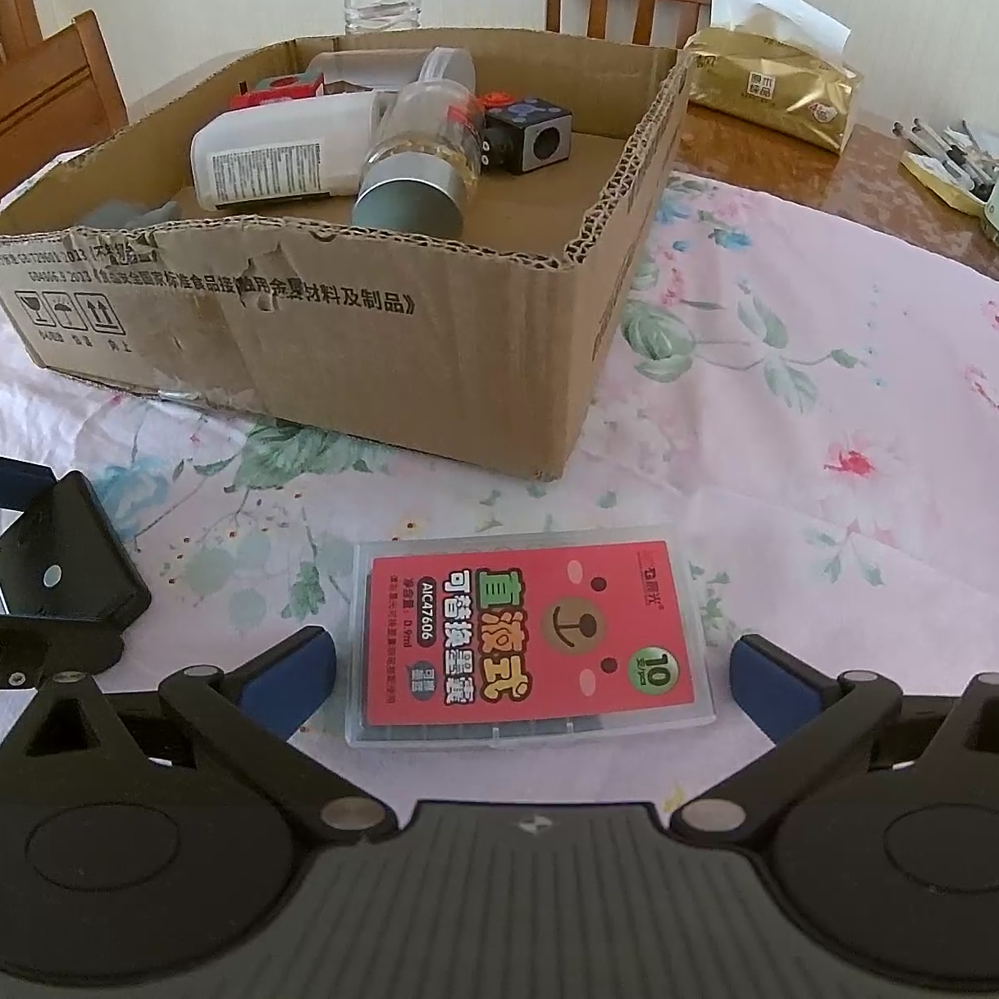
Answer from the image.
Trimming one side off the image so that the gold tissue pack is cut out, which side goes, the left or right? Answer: Right
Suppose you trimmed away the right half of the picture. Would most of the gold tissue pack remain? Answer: No
